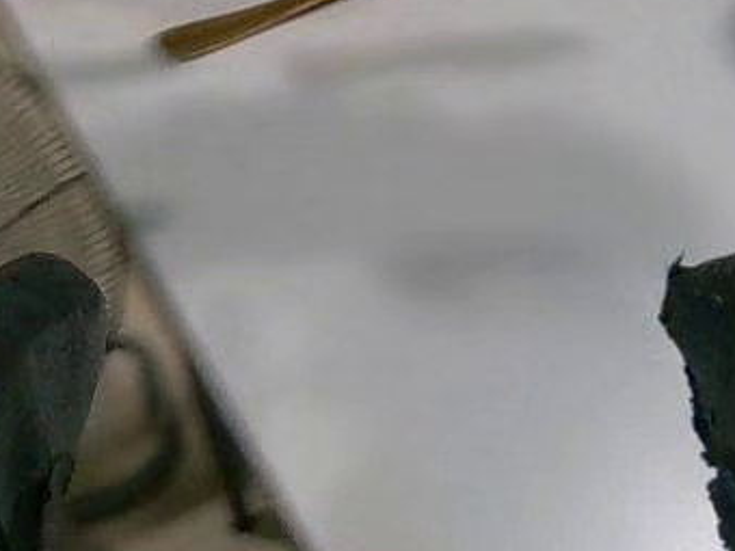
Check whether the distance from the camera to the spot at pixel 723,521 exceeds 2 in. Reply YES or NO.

YES

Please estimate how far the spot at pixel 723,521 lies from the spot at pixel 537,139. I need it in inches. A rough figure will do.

6

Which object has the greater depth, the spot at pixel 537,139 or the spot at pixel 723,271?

spot at pixel 537,139

